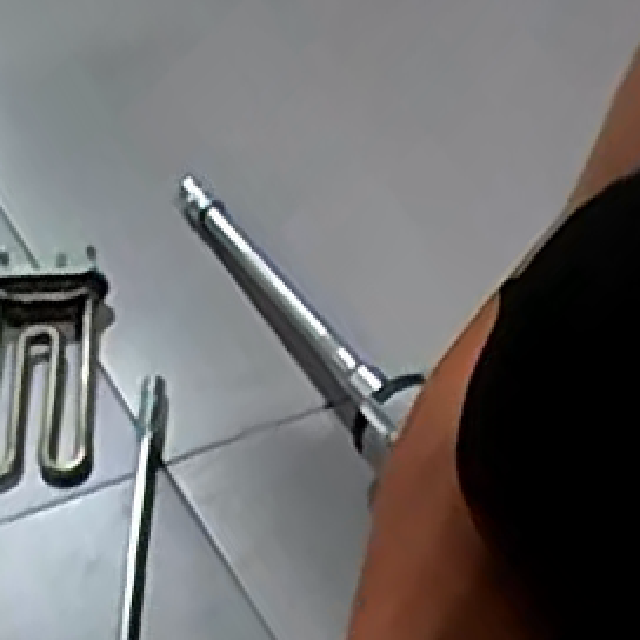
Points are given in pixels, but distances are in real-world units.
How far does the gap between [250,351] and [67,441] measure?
126 mm

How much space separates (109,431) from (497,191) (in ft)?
2.428

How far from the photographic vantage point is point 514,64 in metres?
1.388

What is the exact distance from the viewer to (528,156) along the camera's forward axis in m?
1.413

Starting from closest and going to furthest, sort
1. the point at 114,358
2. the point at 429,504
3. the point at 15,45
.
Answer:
the point at 429,504
the point at 114,358
the point at 15,45

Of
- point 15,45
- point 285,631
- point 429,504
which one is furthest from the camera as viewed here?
point 15,45

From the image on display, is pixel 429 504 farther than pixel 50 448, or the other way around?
pixel 50 448

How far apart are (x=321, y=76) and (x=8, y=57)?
316 mm

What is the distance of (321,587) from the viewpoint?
2.346 feet

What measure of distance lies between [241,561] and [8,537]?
124 mm

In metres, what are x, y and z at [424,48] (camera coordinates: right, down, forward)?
(0.100, -0.262, 1.350)

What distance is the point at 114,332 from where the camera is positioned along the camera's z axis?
2.734 ft

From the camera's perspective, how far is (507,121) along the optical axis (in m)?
1.404

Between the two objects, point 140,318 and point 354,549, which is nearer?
point 354,549

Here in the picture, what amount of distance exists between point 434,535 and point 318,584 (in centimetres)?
35.1

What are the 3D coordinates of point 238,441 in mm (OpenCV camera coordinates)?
(-45, 68, 771)

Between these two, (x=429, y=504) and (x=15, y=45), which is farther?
(x=15, y=45)

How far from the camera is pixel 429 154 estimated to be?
1365 millimetres

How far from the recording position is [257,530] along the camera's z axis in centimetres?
71.6

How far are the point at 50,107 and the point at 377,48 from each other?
373 mm

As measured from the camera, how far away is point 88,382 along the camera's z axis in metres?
0.795

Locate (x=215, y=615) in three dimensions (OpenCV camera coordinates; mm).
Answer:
(-58, 163, 758)

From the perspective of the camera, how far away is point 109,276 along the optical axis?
33.95 inches
